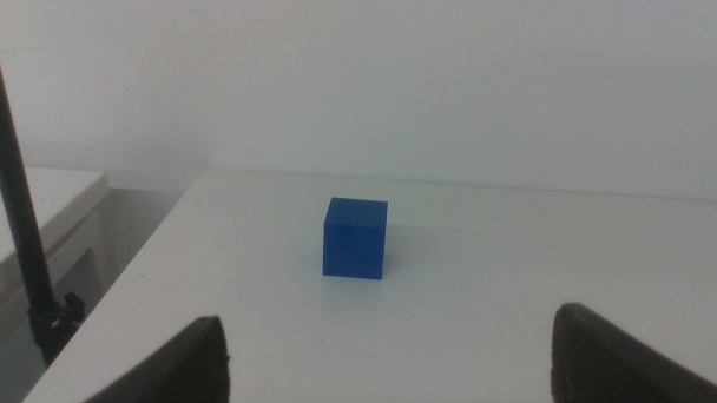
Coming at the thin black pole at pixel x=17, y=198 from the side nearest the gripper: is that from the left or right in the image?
right

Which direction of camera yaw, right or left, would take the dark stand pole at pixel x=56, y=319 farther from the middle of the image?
right

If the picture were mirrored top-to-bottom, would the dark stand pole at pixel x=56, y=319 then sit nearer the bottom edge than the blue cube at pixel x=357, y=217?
no

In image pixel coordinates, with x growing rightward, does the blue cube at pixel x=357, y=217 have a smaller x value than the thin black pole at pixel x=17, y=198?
no

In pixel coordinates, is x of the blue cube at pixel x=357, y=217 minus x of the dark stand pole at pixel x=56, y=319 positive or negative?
positive

